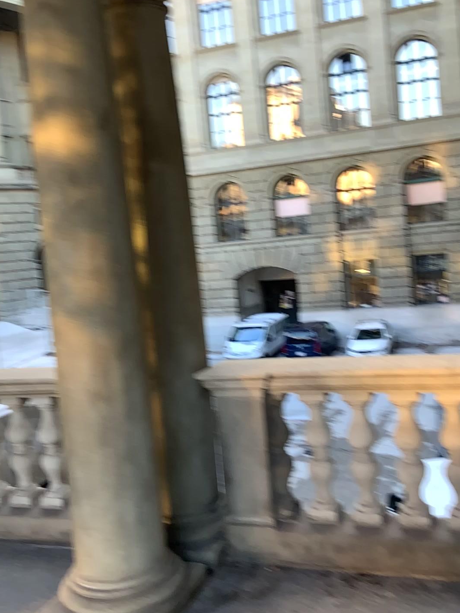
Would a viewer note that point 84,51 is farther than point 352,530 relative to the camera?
No

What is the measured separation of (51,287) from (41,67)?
3.07 ft

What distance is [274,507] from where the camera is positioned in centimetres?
361

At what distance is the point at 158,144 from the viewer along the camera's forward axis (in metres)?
3.54

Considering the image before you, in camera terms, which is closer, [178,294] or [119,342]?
[119,342]

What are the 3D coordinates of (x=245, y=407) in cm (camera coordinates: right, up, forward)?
(8, -51, 347)

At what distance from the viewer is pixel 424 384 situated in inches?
125

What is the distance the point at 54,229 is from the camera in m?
2.95

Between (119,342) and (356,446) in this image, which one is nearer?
(119,342)

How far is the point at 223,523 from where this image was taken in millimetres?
3654

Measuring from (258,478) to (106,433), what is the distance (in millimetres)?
928

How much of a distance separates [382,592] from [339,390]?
0.92 m

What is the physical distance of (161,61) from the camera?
3.58 m

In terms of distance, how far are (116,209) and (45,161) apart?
359mm

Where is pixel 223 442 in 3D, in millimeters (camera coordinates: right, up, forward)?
(-35, -710, 3611)

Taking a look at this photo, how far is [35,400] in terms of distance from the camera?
410 centimetres

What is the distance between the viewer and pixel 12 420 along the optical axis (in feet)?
13.6

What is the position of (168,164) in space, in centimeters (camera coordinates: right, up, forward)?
(-32, 74, 355)

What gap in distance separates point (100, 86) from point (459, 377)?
2.06m

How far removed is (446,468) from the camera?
10.8 ft

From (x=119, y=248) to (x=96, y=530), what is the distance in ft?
4.05
